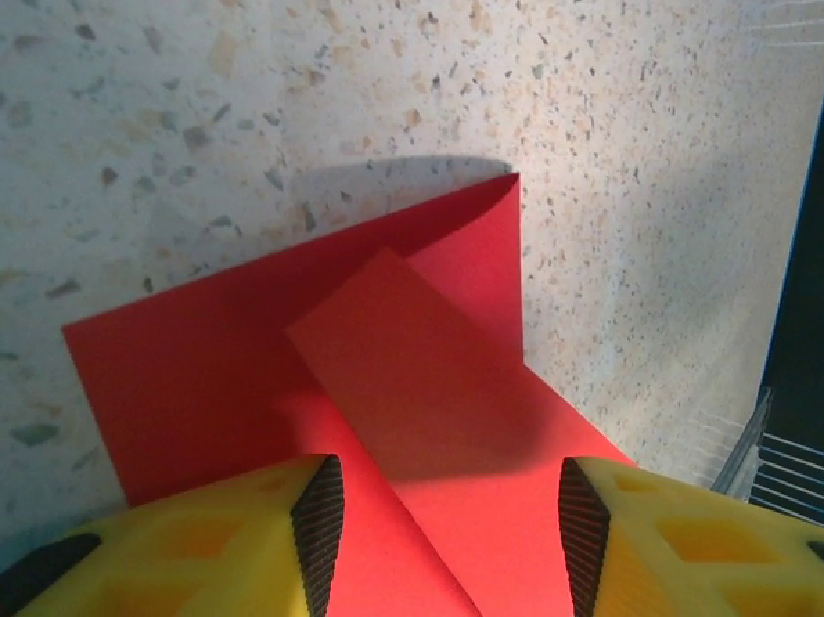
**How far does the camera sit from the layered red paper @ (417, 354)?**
3.9 in

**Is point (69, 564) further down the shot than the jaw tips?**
yes

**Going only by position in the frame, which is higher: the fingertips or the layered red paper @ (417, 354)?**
the layered red paper @ (417, 354)

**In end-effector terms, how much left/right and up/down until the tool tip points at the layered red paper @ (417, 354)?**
0.2 in to the left; 0.6 in up

